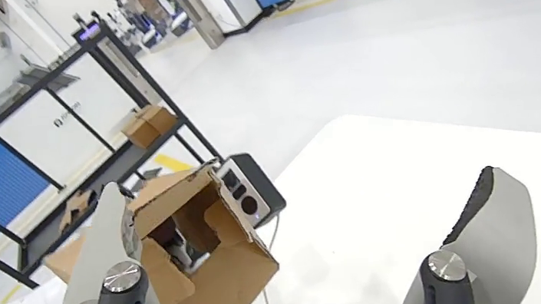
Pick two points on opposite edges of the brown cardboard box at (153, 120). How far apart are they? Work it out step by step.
Actual size ≈ 17.8 cm
Endpoints: (132, 142), (166, 108)
Size in pixels = sqrt((166 - 132)^2 + (142 - 108)^2) = 48 px
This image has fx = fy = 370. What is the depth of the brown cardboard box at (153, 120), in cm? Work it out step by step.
Distance = focal length * actual size / size in pixels = 370 * 17.8 / 48 = 137.2 cm
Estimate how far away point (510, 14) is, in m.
1.874
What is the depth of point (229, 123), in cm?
290.2
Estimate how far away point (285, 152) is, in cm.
214.6
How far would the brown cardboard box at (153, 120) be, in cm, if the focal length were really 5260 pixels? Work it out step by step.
Distance = focal length * actual size / size in pixels = 5260 * 17.8 / 48 = 1950.6 cm
